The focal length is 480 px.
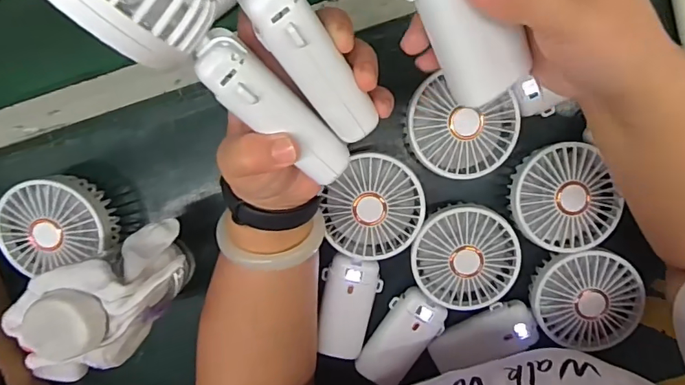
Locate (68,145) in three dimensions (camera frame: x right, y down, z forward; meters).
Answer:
(-0.241, -0.041, 0.443)

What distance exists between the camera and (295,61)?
0.234 meters

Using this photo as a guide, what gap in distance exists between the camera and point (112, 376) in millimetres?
457

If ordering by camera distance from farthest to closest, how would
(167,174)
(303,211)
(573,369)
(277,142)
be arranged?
1. (167,174)
2. (303,211)
3. (573,369)
4. (277,142)

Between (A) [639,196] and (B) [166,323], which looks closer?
(A) [639,196]

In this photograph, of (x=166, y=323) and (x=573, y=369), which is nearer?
(x=573, y=369)

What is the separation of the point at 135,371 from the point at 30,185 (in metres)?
0.190

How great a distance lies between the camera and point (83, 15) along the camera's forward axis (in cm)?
18.4

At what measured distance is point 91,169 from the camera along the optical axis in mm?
438

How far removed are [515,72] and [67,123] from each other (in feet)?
1.284

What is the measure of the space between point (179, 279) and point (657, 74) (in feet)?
1.244

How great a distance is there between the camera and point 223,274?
13.85 inches

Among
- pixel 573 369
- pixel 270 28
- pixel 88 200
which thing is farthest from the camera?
pixel 88 200

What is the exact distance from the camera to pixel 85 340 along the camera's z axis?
304 mm

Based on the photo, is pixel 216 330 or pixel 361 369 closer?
pixel 216 330

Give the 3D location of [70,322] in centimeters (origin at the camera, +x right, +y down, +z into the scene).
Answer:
(-16.5, 8.0, 30.1)

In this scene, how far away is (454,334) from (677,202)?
205 millimetres

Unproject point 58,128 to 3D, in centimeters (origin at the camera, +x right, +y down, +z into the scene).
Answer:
(-25.0, -5.6, 44.5)

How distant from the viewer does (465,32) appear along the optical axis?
0.751ft

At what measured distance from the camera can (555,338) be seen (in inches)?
15.61

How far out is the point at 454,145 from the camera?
0.384 meters

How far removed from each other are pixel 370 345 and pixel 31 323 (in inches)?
9.97

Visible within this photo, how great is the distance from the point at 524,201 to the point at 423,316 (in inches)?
5.12
